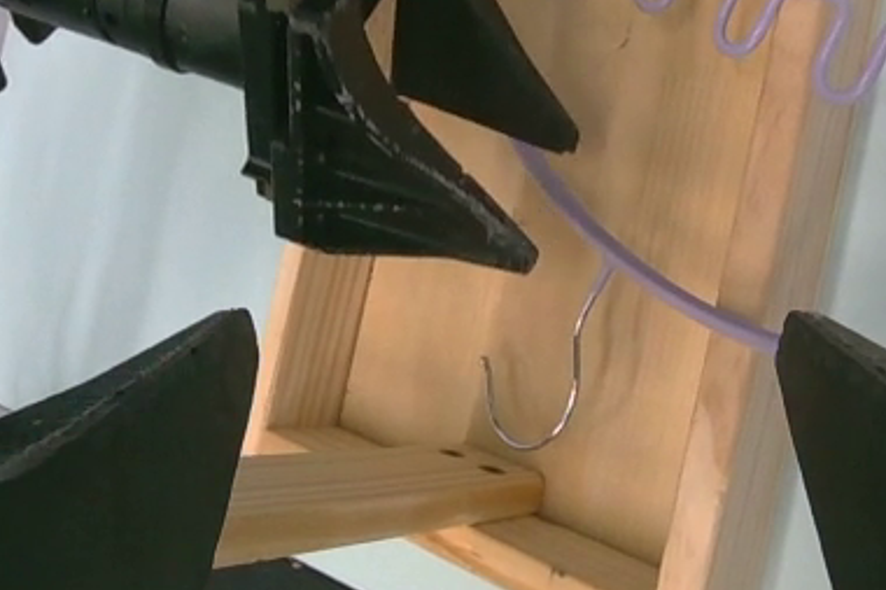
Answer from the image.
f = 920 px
Operator: fingertips—the metal hook distance?
Robot: 262mm
